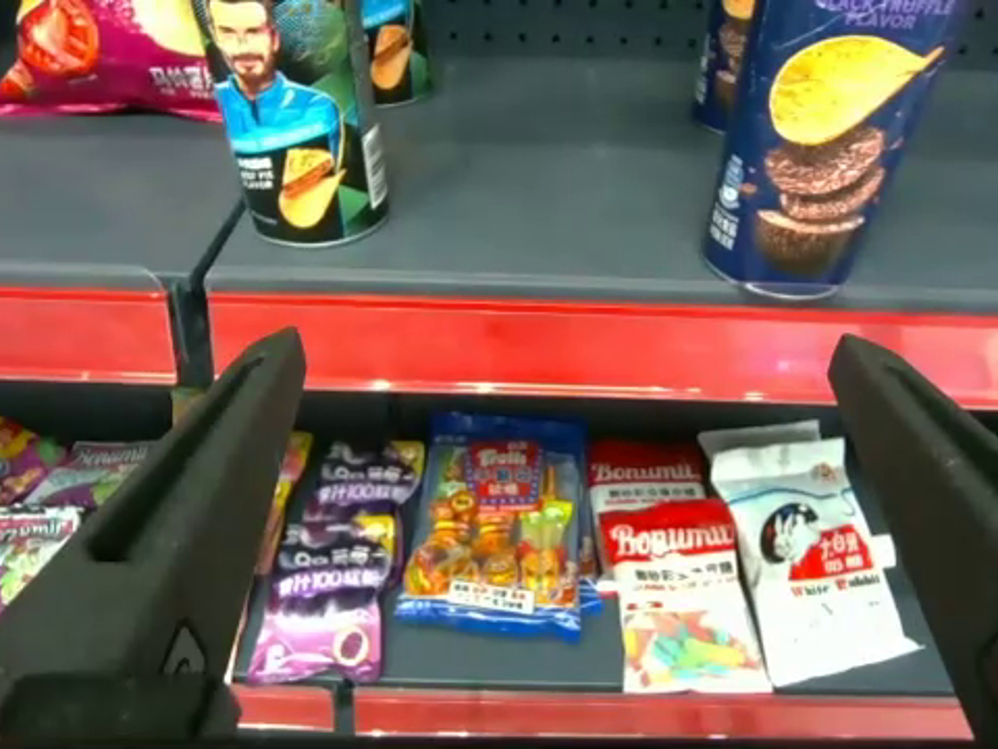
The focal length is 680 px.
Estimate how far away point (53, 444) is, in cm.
74.9
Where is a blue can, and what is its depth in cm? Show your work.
Position in the image: (811, 144)
Opposite edges: (733, 114), (898, 157)
Size in pixels = √((898 - 733)² + (157 - 114)²) = 171 px
Real size ≈ 6.1 cm
Distance from the camera = focal length · real size / size in pixels = 680 · 6.1 / 171 = 24.3 cm
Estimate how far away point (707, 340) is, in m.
0.280
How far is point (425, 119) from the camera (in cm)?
40.9
